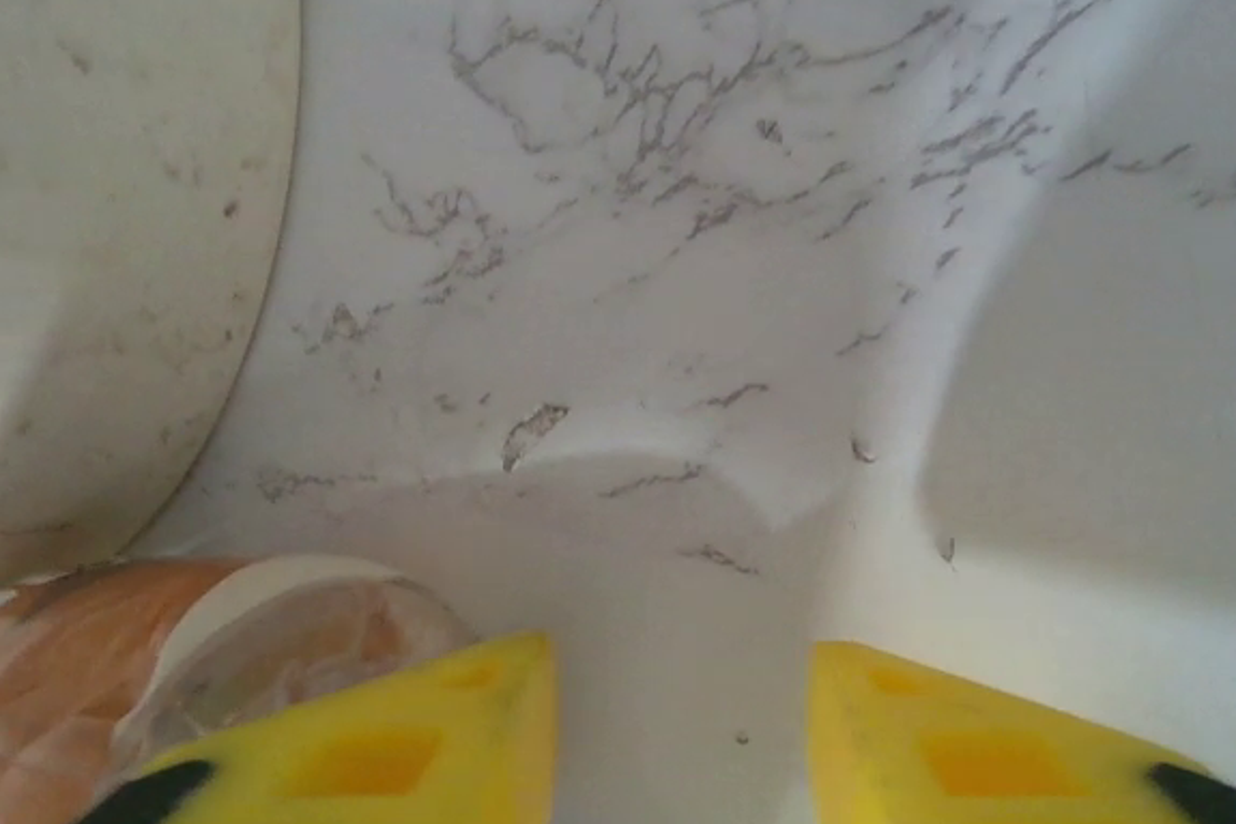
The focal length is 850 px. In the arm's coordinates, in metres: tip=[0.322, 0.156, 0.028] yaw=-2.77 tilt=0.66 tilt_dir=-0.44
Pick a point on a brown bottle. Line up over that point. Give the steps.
Brown bottle: pixel (164, 695)
Spot straight below the gripper: (748, 641)
Error right in the picture ~ -0.048 m
Error up in the picture ~ 0.000 m
Picture right, in the arm's axes = (cos(yaw), sin(yaw)) = (cos(-2.77), sin(-2.77)) = (-0.932, -0.363)
Picture up, in the arm's axes = (-sin(yaw), cos(yaw)) = (0.363, -0.932)
Move = error right * picture right + error up * picture up = -0.048 * (-0.932, -0.363) + 0.000 * (0.363, -0.932) = (0.045, 0.017) m
Goal = tip + move = (0.322, 0.156) + (0.045, 0.017) = (0.367, 0.173) m
Distance to move = sqrt(0.045**2 + 0.017**2) = 0.048 m
Lined up before moving (within 0.02 m)? 0.048 >= 0.02, so no
